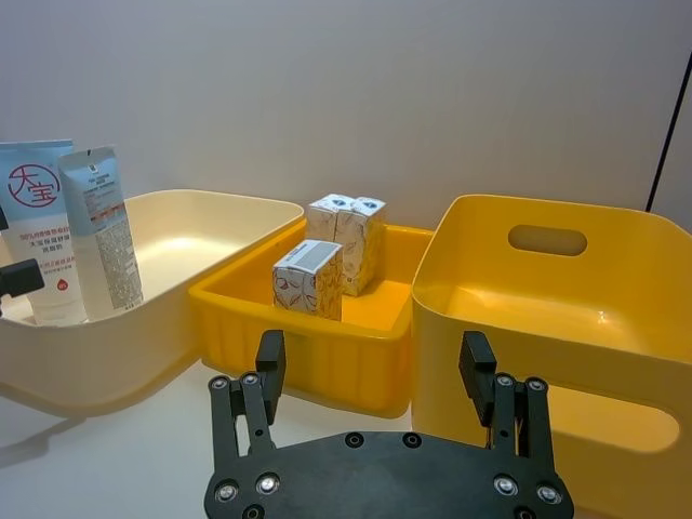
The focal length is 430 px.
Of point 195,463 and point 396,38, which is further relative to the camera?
point 396,38

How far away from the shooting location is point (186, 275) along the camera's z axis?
53.8 centimetres

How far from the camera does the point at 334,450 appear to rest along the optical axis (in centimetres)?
11.9

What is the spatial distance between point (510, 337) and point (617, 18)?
35.1 centimetres

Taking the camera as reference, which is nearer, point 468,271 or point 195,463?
point 195,463

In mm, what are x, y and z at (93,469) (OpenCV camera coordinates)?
(-163, 135, 270)

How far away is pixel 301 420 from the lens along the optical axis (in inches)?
12.36

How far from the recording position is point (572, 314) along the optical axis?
460mm

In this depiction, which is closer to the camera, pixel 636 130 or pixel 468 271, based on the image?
pixel 636 130

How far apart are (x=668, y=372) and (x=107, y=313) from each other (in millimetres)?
399

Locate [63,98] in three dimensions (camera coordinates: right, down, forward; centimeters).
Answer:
(-44.8, -25.3, 66.2)

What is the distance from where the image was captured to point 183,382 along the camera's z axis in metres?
0.346

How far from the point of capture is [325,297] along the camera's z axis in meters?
0.330

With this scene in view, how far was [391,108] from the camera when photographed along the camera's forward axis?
48.5 centimetres

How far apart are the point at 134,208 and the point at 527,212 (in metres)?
0.503

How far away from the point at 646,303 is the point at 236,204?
1.640ft

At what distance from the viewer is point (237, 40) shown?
523 millimetres
